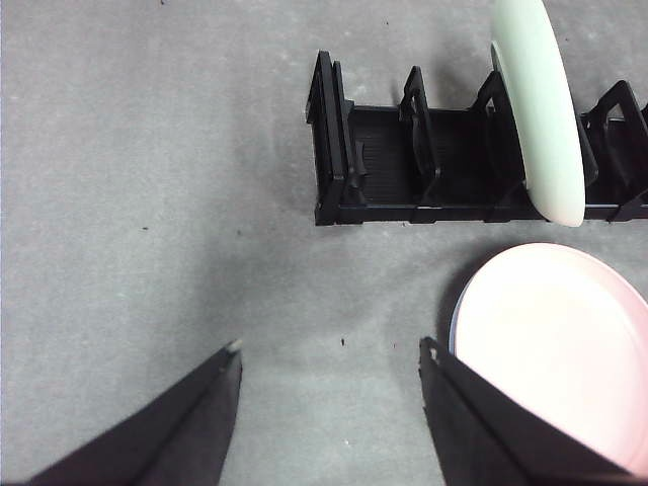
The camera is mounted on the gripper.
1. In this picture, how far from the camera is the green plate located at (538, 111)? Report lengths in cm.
29.3 cm from the camera.
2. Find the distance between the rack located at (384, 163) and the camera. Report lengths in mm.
Somewhere near 427 mm.
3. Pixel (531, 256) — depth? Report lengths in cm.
That's 40.2 cm.
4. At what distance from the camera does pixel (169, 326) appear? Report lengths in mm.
It's about 343 mm away.
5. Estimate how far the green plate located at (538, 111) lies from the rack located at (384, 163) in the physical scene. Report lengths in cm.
Around 15.8 cm, point to point.
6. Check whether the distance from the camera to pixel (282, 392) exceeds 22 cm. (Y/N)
Y
